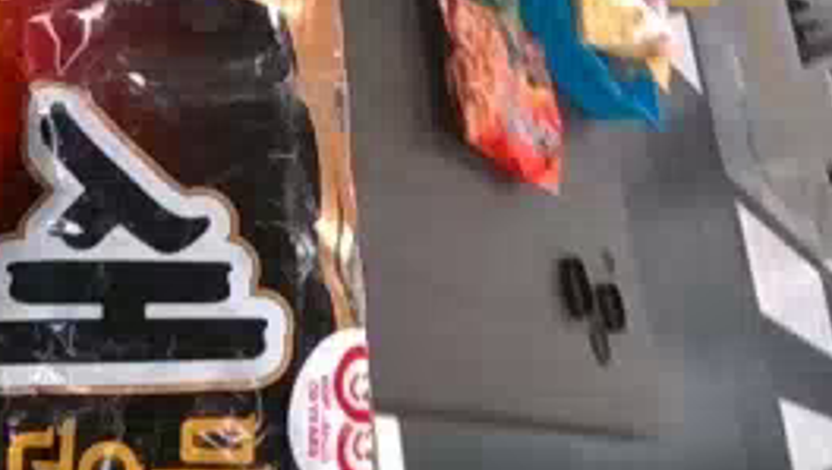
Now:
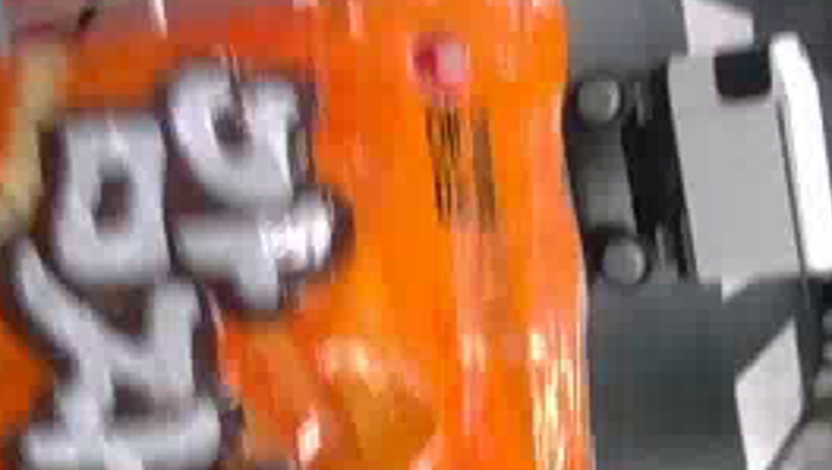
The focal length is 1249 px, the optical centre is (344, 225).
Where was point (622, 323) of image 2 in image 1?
out of view
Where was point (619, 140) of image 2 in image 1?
out of view
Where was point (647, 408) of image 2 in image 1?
out of view
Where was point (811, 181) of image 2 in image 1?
out of view
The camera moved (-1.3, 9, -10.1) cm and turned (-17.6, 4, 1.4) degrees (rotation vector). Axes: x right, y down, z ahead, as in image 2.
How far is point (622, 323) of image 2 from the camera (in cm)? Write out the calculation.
Same point in image 1: out of view, so can't triangulate
Depth ≈ 423.1 cm
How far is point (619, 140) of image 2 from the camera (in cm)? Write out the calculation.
Same point in image 1: out of view, so can't triangulate
Depth ≈ 395.9 cm
